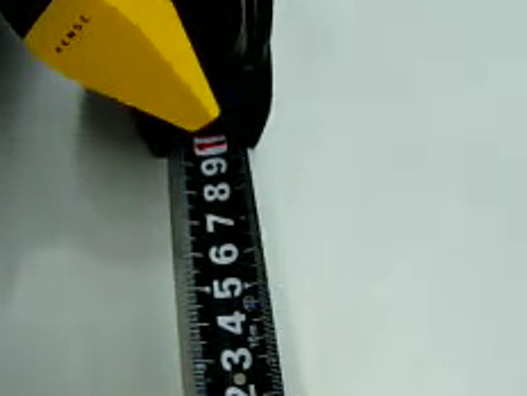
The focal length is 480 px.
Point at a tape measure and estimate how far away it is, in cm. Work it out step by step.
Location: (228, 324)
Edge pixels: (183, 313), (269, 300)
Apparent size = √((269 - 183)² + (313 - 300)²) = 87 px
True size ≈ 2.2 cm
Distance from the camera = focal length · true size / apparent size = 480 · 2.2 / 87 = 12.1 cm
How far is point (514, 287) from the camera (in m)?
0.140
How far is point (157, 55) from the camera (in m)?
0.107
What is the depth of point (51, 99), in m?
0.167
